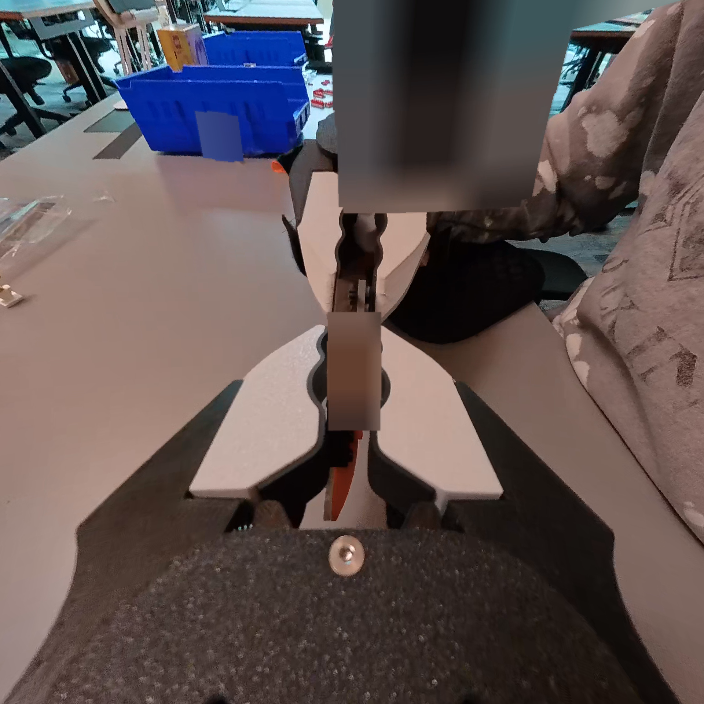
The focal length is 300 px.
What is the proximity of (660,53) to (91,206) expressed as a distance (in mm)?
624

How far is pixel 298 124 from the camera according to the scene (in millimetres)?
546

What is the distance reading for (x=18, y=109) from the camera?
2.114 meters

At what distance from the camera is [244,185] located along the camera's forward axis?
470 mm

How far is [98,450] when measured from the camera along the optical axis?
7.93 inches

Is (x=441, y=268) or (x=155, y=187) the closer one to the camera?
(x=441, y=268)

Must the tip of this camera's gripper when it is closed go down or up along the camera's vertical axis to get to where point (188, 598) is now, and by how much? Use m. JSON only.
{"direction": "down", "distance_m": 0.046}

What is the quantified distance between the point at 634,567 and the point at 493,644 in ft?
0.674

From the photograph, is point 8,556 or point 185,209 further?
point 185,209

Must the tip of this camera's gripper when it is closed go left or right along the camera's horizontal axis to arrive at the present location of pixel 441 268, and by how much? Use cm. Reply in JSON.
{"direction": "right", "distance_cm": 9.4}

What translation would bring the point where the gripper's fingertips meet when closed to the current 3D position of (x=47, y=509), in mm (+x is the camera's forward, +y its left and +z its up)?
(35, 182, -104)

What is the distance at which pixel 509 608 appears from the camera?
0.143 feet

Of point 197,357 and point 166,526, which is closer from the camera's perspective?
point 166,526

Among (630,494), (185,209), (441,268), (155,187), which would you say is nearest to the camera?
(630,494)

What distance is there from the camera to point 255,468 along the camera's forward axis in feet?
0.219

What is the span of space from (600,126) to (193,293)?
413 mm

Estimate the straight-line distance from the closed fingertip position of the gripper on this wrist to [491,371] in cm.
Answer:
16.1

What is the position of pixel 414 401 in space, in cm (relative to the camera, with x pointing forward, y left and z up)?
(8.7, -1.8, -1.5)

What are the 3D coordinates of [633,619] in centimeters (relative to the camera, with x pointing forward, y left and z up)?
(15.3, -14.5, -13.8)

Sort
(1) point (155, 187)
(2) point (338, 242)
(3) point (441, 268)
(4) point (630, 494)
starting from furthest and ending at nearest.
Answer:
(1) point (155, 187) > (3) point (441, 268) > (4) point (630, 494) > (2) point (338, 242)

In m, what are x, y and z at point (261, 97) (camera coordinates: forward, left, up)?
(0.491, 0.150, 0.423)

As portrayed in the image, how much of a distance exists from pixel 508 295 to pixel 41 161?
31.48 inches

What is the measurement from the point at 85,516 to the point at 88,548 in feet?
0.589

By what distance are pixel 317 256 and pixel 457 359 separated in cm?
16.3

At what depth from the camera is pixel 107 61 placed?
3.558 metres

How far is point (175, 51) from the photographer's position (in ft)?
2.242

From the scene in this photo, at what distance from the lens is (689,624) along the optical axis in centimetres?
15.2
